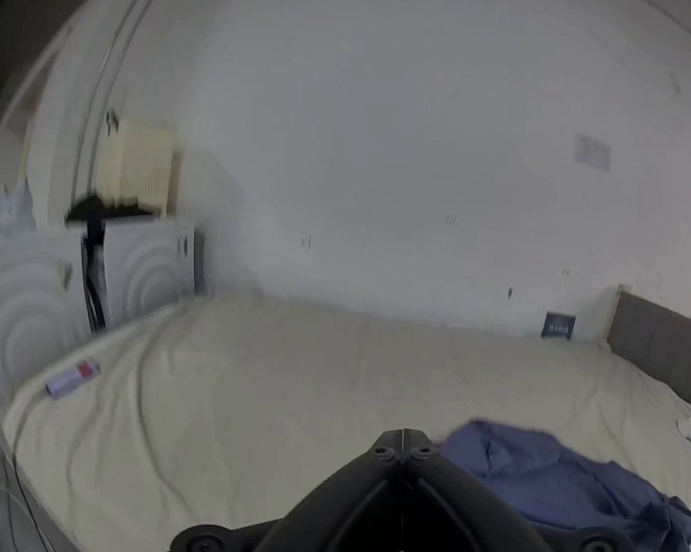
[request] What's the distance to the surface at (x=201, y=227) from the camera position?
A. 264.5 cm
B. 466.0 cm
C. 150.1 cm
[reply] C. 150.1 cm
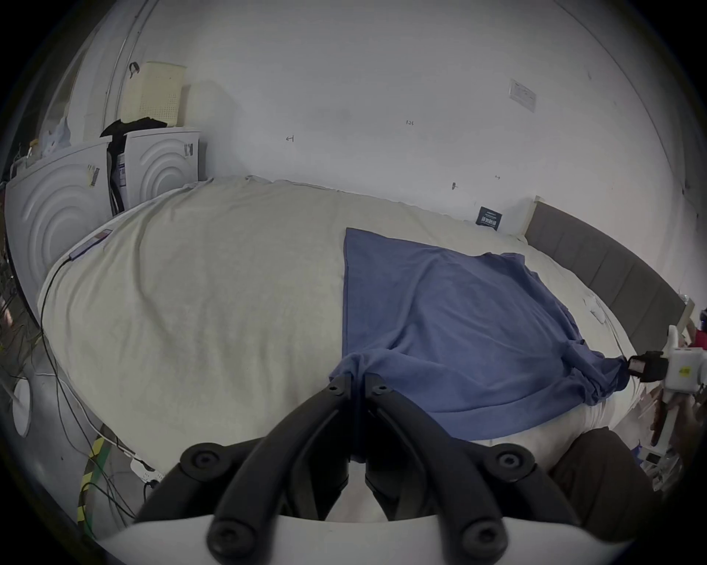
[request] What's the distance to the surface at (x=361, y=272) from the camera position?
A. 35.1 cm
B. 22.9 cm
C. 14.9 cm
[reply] A. 35.1 cm
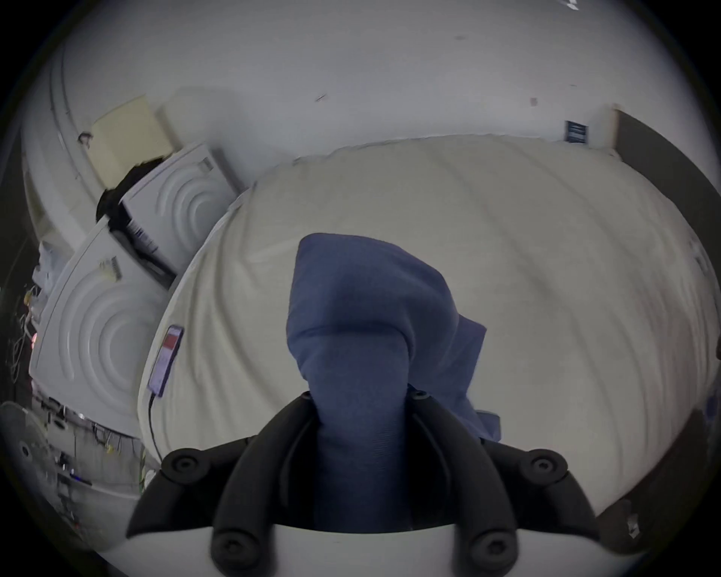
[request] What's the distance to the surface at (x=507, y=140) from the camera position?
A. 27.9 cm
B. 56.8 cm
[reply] B. 56.8 cm
